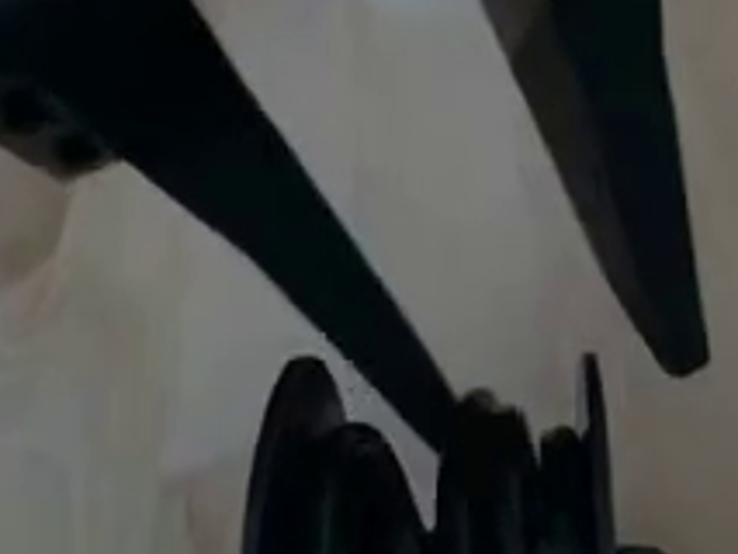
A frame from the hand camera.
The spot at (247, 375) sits 9.9in from the camera.
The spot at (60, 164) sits 6.2in from the camera.
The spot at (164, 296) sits 11.3in from the camera.
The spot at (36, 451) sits 10.2in from the camera.
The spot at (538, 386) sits 8.6in from the camera.
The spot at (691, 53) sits 11.1in from the camera.
